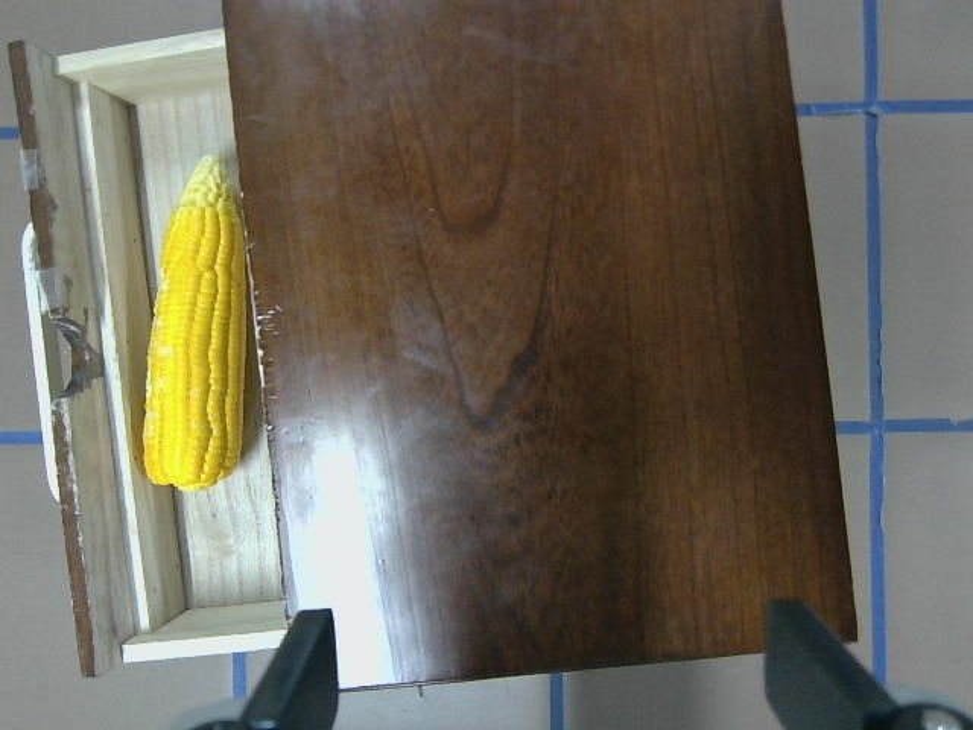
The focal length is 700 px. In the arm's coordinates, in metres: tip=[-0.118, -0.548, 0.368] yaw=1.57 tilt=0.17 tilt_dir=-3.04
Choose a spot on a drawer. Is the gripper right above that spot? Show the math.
Drawer: at (174, 571)
Where the gripper would land: (528, 513)
Error right in the picture ≈ -0.207 m
Error up in the picture ≈ -0.042 m
Picture right, in the arm's axes = (cos(yaw), sin(yaw)) = (cos(1.57), sin(1.57)) = (0.001, 1.000)
Picture up, in the arm's axes = (-sin(yaw), cos(yaw)) = (-1.000, 0.001)
Move = error right × picture right + error up × picture up = -0.207 × (0.001, 1.000) + (-0.042) × (-1.000, 0.001) = (0.042, -0.207) m
Target = tip + move = (-0.118, -0.548) + (0.042, -0.207) = (-0.076, -0.755) m
Distance to move = √(0.042² + (-0.207)²) = 0.211 m
Lined up (within 0.02 m)? 0.211 ≥ 0.02, so no
